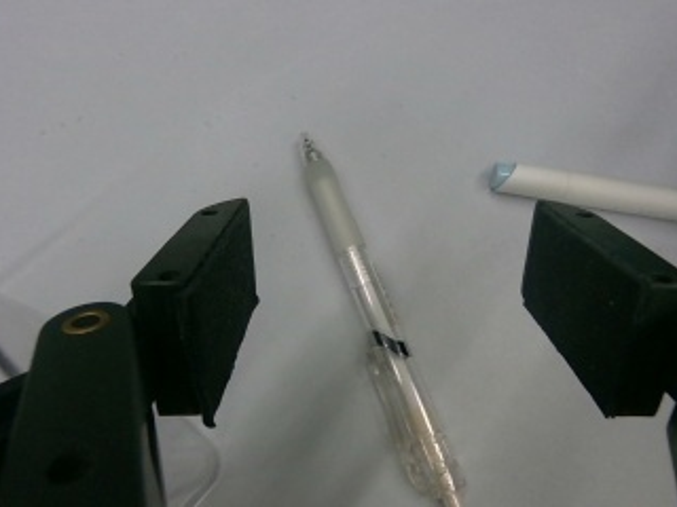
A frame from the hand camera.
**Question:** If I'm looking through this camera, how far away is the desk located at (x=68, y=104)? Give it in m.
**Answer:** 0.195 m.

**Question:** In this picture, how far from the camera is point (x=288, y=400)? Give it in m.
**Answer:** 0.155 m.

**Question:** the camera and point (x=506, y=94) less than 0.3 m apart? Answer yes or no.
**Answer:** Yes.

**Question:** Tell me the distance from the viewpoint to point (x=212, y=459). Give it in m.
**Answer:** 0.147 m.

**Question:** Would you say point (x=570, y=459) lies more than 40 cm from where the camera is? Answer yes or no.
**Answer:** No.

